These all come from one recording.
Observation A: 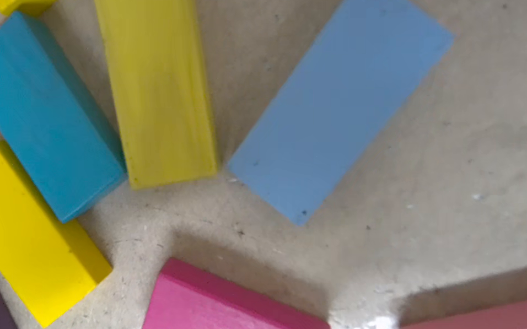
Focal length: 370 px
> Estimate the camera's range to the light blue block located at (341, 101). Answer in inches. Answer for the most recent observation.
The camera is 4.4 inches from the light blue block located at (341, 101).
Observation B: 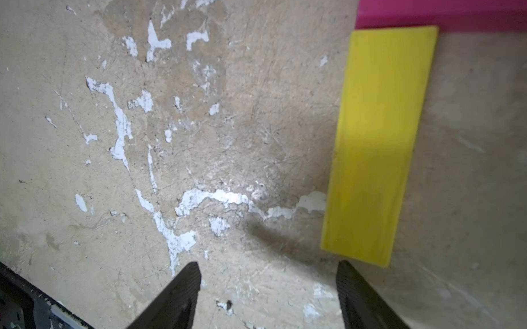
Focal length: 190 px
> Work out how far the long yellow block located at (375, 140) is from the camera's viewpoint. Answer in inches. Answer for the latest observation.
3.0 inches, roughly.
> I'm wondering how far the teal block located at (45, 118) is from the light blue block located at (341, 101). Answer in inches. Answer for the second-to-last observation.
Roughly 3.6 inches in a straight line.
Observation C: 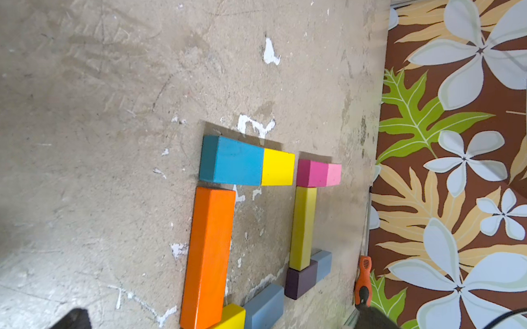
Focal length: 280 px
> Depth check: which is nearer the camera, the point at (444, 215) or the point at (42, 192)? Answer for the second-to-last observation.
Pretty sure it's the point at (444, 215).
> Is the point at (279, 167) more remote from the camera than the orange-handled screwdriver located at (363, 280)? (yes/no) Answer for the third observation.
No
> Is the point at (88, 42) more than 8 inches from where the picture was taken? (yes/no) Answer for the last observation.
No
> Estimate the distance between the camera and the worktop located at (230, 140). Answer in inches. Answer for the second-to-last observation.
It's 4.5 inches away.
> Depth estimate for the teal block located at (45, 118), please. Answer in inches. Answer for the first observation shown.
It's roughly 4.4 inches from the lens.
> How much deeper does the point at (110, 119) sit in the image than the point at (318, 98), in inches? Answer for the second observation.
Roughly 2.0 inches farther from the camera.
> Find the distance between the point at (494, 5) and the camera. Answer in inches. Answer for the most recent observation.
27.6 inches, roughly.
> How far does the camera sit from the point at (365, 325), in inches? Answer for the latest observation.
Around 4.1 inches.
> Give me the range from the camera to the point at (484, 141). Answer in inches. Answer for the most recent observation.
27.0 inches.
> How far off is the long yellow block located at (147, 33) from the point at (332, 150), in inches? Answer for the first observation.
approx 2.5 inches
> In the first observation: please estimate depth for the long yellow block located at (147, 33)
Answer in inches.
It's roughly 4.4 inches from the lens.
